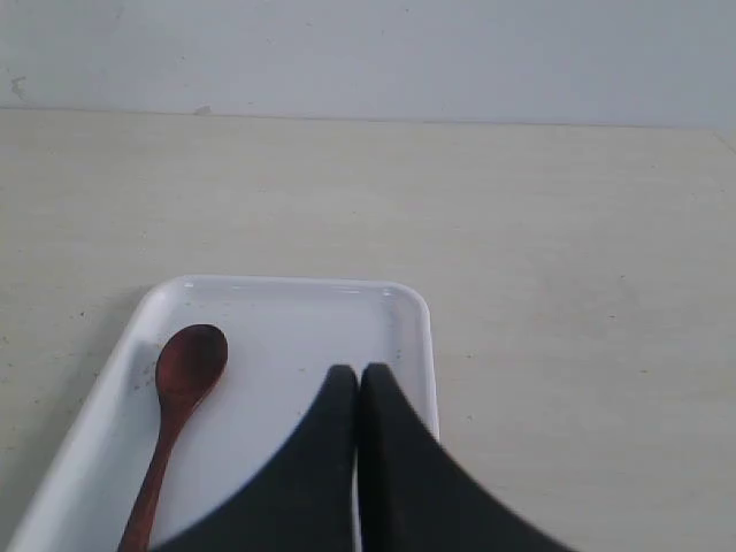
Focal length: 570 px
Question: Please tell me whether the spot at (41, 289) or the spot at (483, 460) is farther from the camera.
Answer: The spot at (41, 289).

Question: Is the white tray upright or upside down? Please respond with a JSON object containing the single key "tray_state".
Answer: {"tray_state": "upright"}

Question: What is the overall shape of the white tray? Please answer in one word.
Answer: Rectangular

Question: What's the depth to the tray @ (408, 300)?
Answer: ~0.397 m.

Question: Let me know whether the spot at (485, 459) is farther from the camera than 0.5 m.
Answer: No.

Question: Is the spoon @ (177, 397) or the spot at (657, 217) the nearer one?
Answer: The spoon @ (177, 397).

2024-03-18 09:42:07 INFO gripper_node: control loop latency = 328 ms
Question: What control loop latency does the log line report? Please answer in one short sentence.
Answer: The reported control loop latency is 328 ms.

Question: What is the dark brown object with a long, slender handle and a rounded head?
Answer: A spoon

